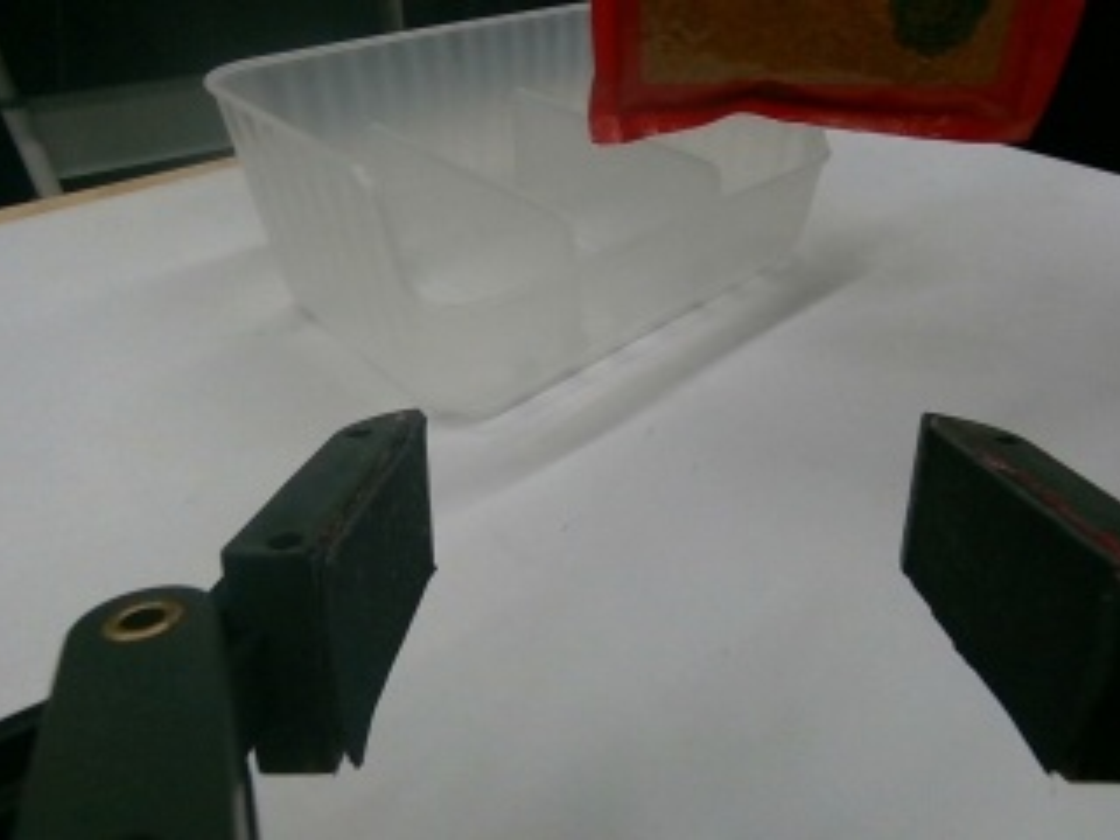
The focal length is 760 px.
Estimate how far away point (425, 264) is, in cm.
34.1
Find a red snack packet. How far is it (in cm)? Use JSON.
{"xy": [925, 68], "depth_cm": 24.5}
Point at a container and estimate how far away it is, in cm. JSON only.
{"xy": [488, 246], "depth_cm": 29.7}
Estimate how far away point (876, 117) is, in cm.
25.6
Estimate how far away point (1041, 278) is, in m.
0.366
